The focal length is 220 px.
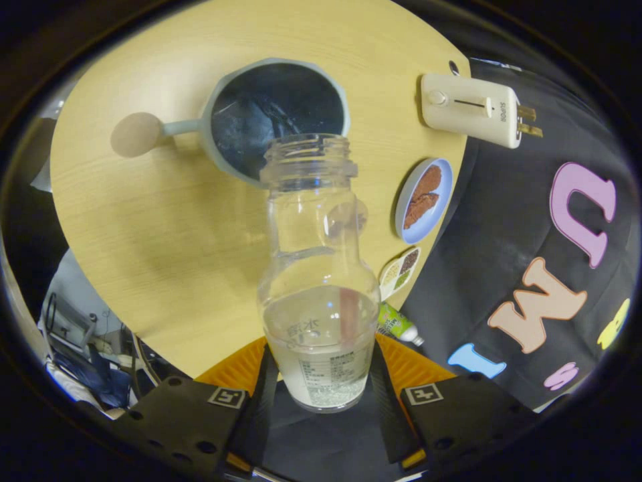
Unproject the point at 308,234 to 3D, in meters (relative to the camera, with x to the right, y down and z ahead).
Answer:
(-0.005, -0.003, 0.089)

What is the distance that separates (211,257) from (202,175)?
108mm

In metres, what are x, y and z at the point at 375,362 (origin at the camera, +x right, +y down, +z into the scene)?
(0.031, 0.078, 0.102)

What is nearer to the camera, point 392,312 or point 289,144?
point 289,144

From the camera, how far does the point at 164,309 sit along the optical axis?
223 mm

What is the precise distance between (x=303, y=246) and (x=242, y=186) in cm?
15.6

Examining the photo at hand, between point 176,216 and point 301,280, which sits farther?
point 176,216

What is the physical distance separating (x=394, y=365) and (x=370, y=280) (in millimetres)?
56

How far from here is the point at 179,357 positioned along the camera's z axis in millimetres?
277

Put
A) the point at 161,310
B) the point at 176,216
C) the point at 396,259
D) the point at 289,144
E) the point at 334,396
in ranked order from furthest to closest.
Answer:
the point at 396,259, the point at 161,310, the point at 176,216, the point at 334,396, the point at 289,144

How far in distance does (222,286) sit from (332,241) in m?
0.227

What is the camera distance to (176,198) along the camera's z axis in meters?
0.174

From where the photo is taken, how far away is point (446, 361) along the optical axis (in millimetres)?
715

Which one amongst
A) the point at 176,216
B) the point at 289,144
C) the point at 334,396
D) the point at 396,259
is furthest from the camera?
the point at 396,259

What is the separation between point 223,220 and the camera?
21.7 cm

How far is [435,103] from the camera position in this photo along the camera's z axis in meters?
0.238

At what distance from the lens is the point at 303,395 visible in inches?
4.15

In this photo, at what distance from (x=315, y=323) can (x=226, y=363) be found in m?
0.062

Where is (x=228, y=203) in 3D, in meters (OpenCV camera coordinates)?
(-0.096, -0.046, 0.210)

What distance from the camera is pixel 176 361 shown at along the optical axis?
0.909 feet

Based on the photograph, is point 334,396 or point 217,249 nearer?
point 334,396

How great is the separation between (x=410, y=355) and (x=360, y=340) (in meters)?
0.038

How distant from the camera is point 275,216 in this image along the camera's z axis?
9.1 cm
